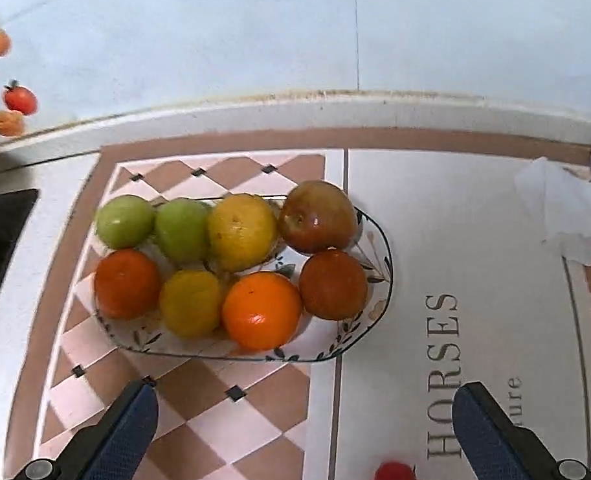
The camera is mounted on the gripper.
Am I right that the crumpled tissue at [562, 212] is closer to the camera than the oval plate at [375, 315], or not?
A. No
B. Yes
A
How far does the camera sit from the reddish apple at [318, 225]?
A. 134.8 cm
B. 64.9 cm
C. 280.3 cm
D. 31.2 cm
D
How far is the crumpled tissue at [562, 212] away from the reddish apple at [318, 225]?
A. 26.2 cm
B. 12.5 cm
A
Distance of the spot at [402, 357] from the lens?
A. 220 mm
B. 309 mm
B
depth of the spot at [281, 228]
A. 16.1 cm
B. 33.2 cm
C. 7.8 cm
B
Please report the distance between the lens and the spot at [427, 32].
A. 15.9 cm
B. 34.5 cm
B
